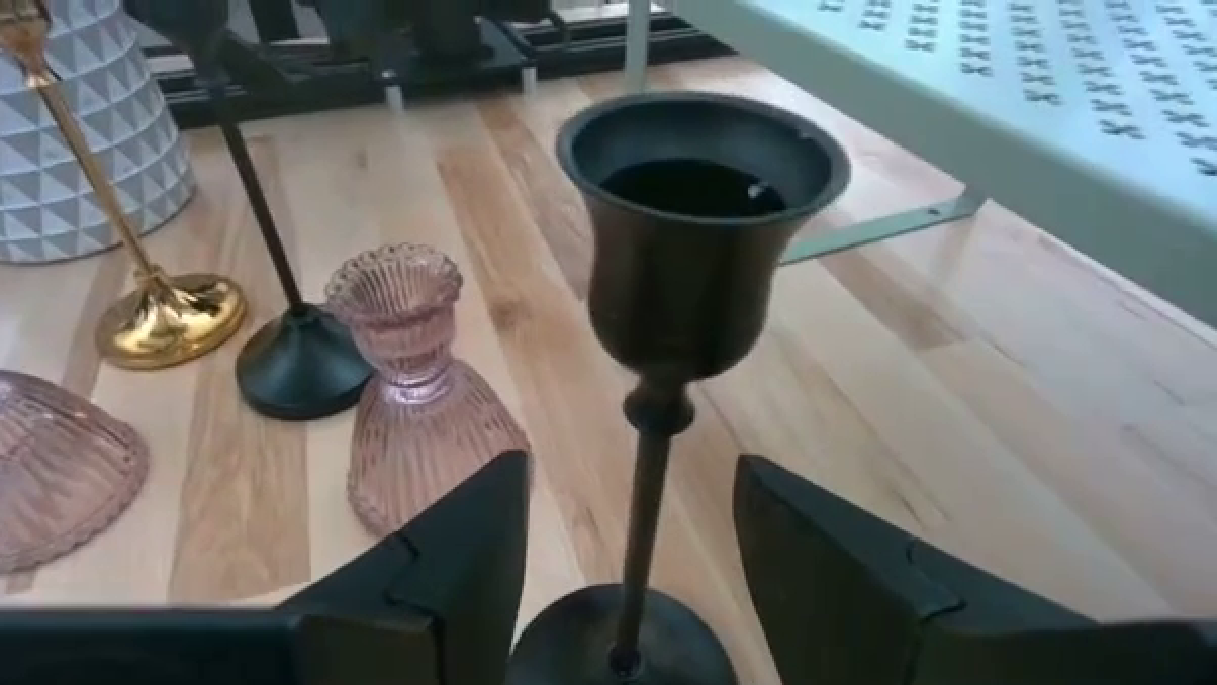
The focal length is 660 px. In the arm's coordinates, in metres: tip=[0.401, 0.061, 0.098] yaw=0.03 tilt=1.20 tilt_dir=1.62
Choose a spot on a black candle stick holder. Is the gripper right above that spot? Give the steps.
Black candle stick holder: at (672, 364)
Spot straight below the gripper: (633, 477)
Error right in the image ≈ 0.004 m
Error up in the image ≈ -0.008 m, after correcting for the viewing angle (in raw pixels, the point is above the landing spot)
Image right, in the arm's axes = (cos(yaw), sin(yaw)) = (cos(0.03), sin(0.03)) = (1.000, 0.030)
Image up, in the arm's axes = (-sin(yaw), cos(yaw)) = (-0.030, 1.000)
Move = error right * image right + error up * image up = 0.004 * (1.000, 0.030) + (-0.008) * (-0.030, 1.000) = (0.004, -0.008) m
Target = tip + move = (0.401, 0.061) + (0.004, -0.008) = (0.405, 0.053) m
Length of the move = sqrt(0.004^2 + (-0.008)^2) = 0.009 m
Lined up (within 0.02 m)? 0.009 < 0.02, so yes
